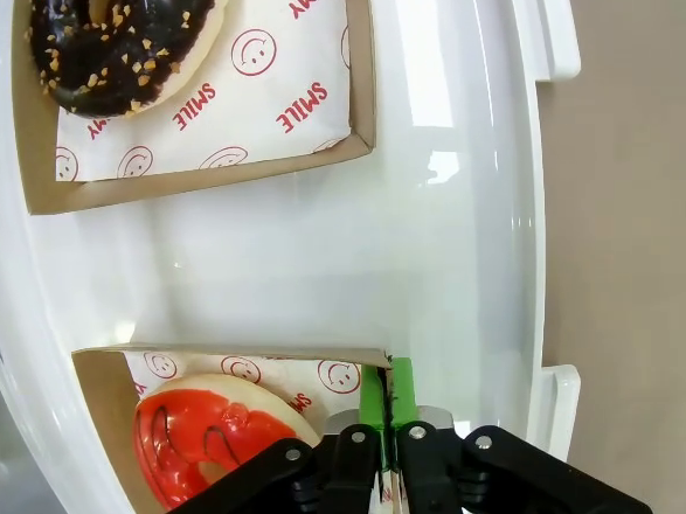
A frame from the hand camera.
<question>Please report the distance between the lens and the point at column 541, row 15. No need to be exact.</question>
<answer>4 inches</answer>
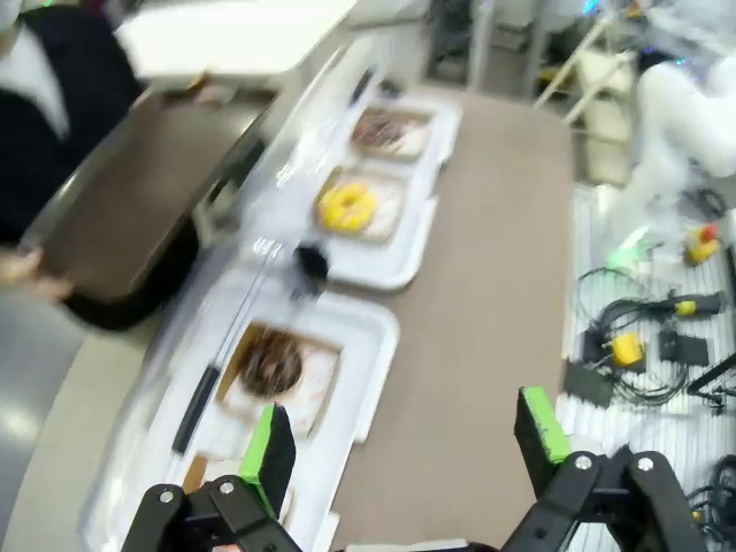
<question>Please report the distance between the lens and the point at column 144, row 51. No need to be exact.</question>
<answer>47 inches</answer>
